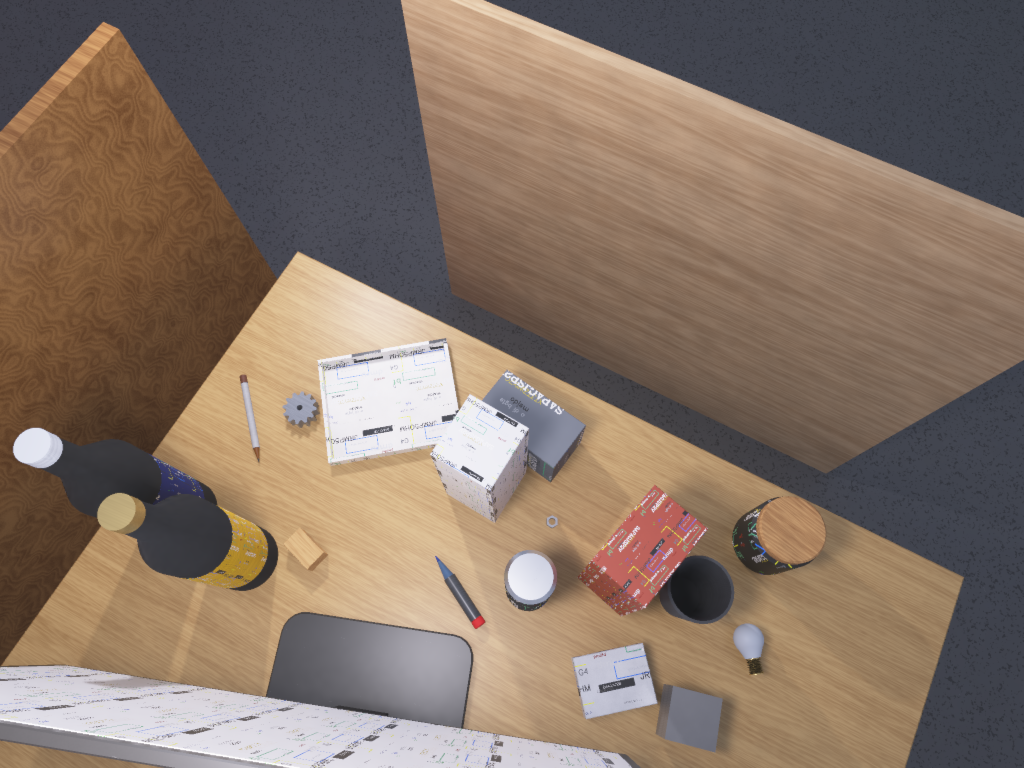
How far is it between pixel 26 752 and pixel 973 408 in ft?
6.04

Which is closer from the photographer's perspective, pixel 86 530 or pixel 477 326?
pixel 86 530

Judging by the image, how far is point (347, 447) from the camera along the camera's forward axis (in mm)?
910

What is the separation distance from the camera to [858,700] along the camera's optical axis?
0.81 m

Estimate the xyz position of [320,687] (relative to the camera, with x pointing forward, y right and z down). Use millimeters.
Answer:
(809, -211, 334)

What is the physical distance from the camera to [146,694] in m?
0.57

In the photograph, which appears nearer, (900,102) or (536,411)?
(536,411)

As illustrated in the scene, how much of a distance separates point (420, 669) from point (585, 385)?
0.98 m

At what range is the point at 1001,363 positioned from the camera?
102.4 centimetres

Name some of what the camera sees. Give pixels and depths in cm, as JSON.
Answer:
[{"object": "marker", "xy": [461, 596], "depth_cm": 83.7}, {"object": "cup", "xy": [698, 591], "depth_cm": 84.7}]

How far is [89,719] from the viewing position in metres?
0.42

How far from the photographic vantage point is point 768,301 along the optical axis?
3.831 ft

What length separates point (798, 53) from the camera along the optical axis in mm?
2035

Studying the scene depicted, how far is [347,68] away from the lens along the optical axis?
2.02 m

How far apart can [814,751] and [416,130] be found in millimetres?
1677

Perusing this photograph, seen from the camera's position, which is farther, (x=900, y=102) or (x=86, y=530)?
(x=900, y=102)

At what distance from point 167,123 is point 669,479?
2.364 ft

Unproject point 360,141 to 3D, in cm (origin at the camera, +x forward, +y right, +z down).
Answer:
(193.7, -39.9, -63.9)
